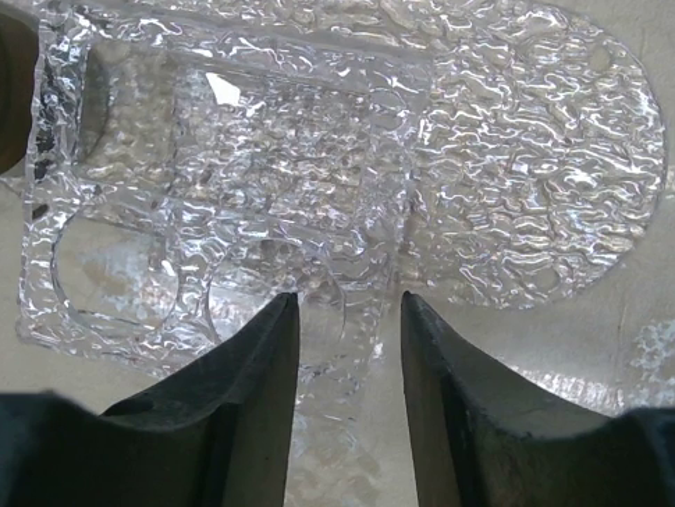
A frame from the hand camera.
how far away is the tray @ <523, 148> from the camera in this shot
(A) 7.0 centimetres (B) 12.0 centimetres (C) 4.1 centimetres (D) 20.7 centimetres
D
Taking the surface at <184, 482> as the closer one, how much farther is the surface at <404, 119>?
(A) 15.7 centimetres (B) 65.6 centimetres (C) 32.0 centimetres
A
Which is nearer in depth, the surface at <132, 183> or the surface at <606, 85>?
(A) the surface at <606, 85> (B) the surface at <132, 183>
A
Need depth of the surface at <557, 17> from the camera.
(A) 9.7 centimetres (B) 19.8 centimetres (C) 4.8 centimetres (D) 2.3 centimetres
B
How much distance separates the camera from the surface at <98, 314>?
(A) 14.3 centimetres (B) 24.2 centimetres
B
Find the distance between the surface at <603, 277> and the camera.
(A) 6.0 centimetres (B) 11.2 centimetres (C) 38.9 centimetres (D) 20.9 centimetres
D
